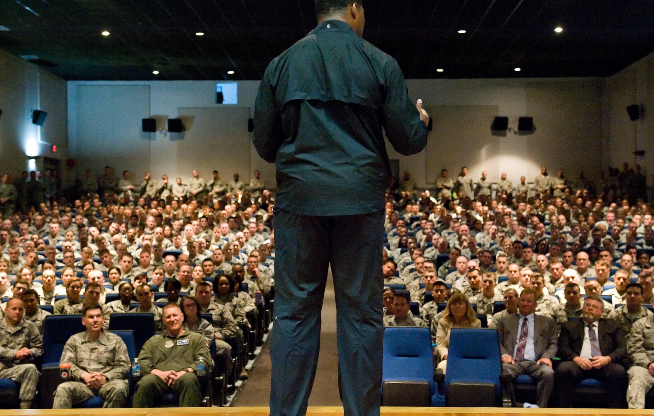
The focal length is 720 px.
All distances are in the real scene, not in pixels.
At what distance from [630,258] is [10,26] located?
40.3 feet

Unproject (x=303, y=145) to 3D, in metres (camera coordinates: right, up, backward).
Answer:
(-0.07, 0.19, -2.16)

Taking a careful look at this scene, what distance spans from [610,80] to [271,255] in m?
12.8

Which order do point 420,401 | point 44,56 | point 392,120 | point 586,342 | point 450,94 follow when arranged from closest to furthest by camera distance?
point 392,120
point 420,401
point 586,342
point 44,56
point 450,94

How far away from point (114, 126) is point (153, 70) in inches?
97.6

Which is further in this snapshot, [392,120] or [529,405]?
[529,405]

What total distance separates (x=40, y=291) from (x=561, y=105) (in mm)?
16011

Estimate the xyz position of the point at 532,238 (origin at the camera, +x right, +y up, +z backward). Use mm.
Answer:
(3145, -470, -10924)

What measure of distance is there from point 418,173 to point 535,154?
3.29 meters

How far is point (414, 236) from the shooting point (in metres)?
12.9

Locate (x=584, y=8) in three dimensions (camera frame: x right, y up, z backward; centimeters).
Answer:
(467, 362, -1294)

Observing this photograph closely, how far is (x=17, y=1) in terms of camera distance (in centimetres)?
1269

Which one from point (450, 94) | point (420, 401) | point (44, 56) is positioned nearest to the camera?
point (420, 401)

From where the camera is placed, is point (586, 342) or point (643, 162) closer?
point (586, 342)

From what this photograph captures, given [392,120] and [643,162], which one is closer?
[392,120]

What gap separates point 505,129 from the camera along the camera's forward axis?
20202mm

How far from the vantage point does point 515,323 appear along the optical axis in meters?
5.88

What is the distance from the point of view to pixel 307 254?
7.24ft

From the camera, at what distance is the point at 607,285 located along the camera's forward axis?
316 inches

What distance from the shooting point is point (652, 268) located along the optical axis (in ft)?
25.7

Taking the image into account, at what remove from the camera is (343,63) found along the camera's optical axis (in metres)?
2.17

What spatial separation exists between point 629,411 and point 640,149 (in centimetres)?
1677

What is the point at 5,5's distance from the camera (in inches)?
509
